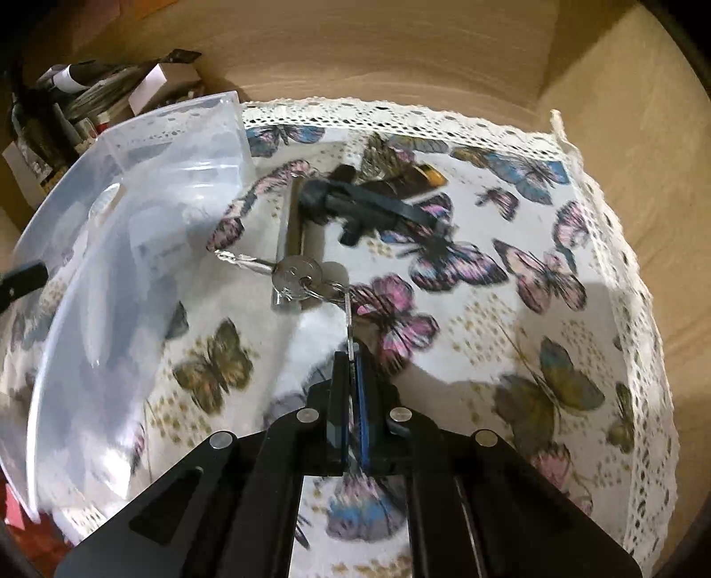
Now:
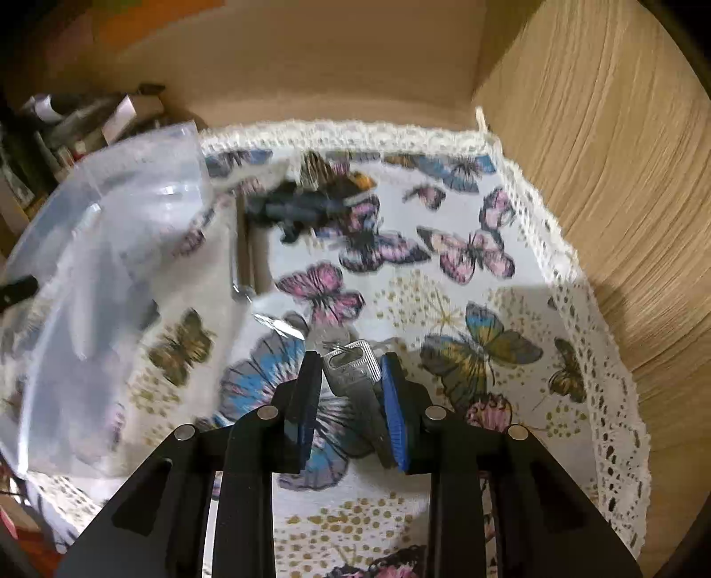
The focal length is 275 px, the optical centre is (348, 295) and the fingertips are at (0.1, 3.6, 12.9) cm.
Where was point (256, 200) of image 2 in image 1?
[314, 188]
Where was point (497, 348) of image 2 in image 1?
[566, 391]
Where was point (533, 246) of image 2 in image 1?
[605, 276]
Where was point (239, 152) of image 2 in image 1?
[286, 128]
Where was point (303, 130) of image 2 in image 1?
[361, 111]
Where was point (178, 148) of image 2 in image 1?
[215, 120]
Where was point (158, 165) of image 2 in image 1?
[191, 138]
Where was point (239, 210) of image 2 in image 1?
[293, 199]
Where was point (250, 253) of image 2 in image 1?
[303, 253]
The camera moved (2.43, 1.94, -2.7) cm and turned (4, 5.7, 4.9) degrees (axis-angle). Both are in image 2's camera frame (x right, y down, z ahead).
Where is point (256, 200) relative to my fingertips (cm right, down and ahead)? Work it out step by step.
Same point in image 1: (314, 188)
Lens distortion: too large to triangulate
Estimated depth ≈ 18.6 cm
Right of the camera ≈ -6.8 cm
Down from the camera ≈ -6.9 cm
From the fingertips = (right, down, depth) - fingertips = (-6.8, -6.9, 18.6) - (0.1, 3.6, 12.9) = (-6.9, -10.5, 5.7) cm
Would closing now pinch that exact spot? no
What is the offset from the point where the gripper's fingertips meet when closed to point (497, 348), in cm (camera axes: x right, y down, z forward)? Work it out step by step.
Same point in image 1: (566, 391)
Lens distortion: too large to triangulate
Estimated depth ≈ 14.2 cm
Right of the camera ≈ 8.7 cm
Down from the camera ≈ 3.1 cm
From the fingertips = (right, down, depth) - fingertips = (8.7, 3.1, 14.2) - (0.1, 3.6, 12.9) = (8.6, -0.5, 1.3) cm
Would closing now pinch that exact spot? no
